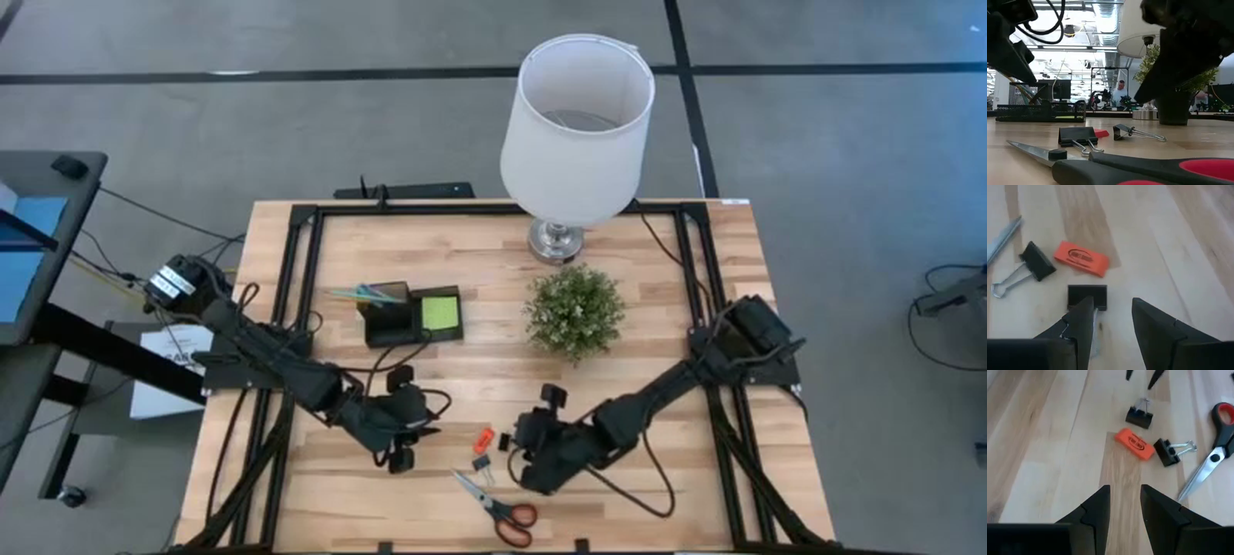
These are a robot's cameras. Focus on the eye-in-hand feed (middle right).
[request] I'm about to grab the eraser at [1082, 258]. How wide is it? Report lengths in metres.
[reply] Probably around 0.021 metres.
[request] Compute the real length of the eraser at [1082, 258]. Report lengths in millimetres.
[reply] It's 51 millimetres long.
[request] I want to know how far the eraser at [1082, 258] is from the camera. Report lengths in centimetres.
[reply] The eraser at [1082, 258] sits about 16.3 centimetres away.
